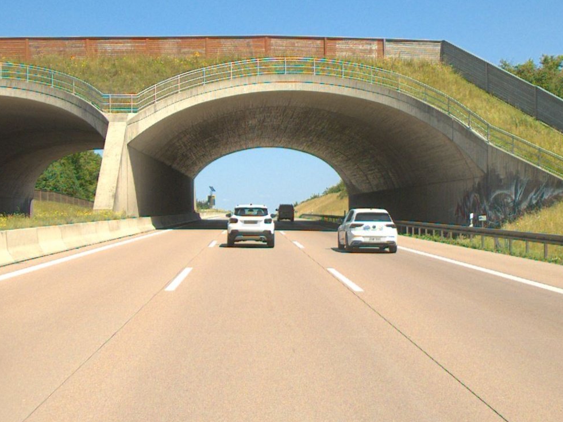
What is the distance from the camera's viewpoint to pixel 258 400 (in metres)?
7.41

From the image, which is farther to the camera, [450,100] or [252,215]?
[450,100]

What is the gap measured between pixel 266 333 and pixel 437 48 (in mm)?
54191

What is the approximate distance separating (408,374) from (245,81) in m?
50.9

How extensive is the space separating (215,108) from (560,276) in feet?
139

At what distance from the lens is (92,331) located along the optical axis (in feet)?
37.1

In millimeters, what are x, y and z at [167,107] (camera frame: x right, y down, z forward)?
(-6894, -5952, 55964)

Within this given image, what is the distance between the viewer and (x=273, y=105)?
67164 millimetres

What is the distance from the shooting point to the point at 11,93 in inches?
2281

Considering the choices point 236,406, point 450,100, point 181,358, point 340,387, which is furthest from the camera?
point 450,100

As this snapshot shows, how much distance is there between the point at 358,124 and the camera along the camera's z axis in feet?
232

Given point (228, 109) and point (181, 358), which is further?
point (228, 109)

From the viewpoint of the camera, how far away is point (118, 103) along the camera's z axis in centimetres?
5711

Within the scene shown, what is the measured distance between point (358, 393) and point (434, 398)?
63cm

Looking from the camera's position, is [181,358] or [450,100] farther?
[450,100]

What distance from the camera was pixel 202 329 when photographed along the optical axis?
11679mm

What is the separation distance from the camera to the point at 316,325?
476 inches

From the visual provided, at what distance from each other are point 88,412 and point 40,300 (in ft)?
27.1

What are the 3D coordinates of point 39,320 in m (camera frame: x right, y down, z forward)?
(-3.21, 1.39, 12.31)

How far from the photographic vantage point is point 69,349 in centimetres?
987

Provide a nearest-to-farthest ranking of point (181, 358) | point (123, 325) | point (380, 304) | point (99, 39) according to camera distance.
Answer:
point (181, 358)
point (123, 325)
point (380, 304)
point (99, 39)

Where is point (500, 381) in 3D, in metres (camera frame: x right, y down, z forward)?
(1.96, 1.46, 8.35)

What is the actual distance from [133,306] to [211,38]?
49804 mm
